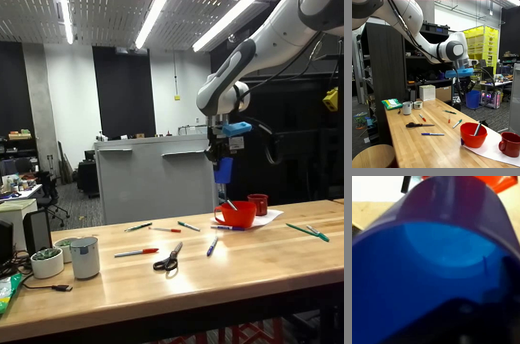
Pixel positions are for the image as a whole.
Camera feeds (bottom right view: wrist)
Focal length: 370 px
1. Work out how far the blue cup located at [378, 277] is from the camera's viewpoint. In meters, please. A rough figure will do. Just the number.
0.18
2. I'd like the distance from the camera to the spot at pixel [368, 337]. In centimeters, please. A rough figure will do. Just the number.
16
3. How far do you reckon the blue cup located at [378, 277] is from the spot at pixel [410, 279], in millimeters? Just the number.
26
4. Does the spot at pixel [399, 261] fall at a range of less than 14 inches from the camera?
Yes.
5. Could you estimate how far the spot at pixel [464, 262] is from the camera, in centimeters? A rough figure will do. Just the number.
22
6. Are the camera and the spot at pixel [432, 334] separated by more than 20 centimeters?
No.
